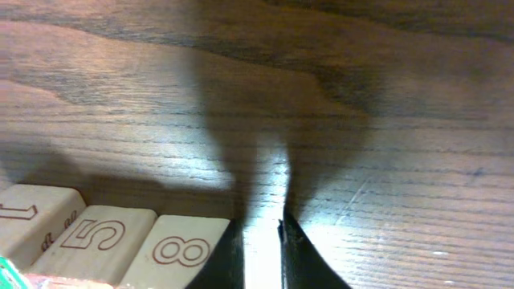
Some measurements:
- Which way, right or left, must a person slide the small pale wooden cube at x=40, y=208 in this image to put it in line with the gripper?
- right
- Is the block at x=91, y=253 situated farther than 2 cm from the tips of the gripper's fingers, straight-line?
- yes
- Direction in the image for moving the small pale wooden cube at x=40, y=208 to the block at x=91, y=253? Answer up or down.
- down
